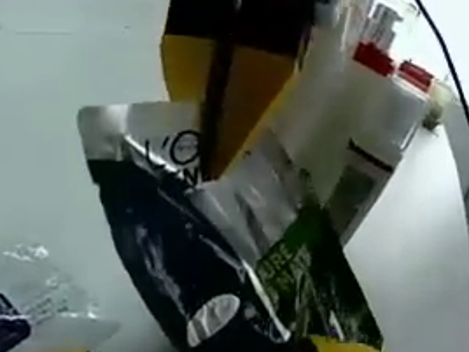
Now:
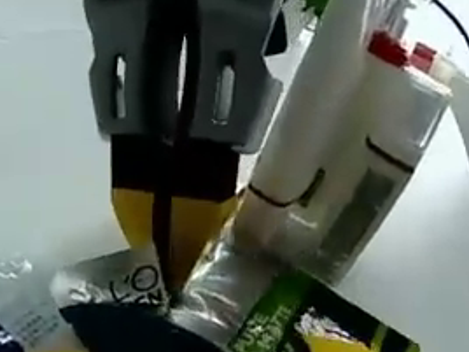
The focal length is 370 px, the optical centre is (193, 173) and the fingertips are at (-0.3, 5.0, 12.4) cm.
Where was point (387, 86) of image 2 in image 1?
[371, 91]
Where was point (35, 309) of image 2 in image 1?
[47, 291]
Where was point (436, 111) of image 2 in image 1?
[418, 116]
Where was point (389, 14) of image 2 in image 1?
[377, 27]
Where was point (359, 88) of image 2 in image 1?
[345, 92]
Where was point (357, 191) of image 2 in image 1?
[338, 190]
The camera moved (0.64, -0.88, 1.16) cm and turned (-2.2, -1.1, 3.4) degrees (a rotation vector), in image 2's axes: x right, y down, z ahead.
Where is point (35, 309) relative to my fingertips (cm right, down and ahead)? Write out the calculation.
Match in image 1: (47, 291)
Lens distortion: too large to triangulate
Depth ≈ 13.2 cm
Right of the camera ≈ -6.3 cm
Down from the camera ≈ 5.4 cm
From the fingertips = (right, down, depth) − fingertips = (-6.3, 5.4, 13.2) − (-0.3, 5.0, 12.4) = (-6.0, 0.4, 0.8) cm
Would the fingertips close on that exact spot? no
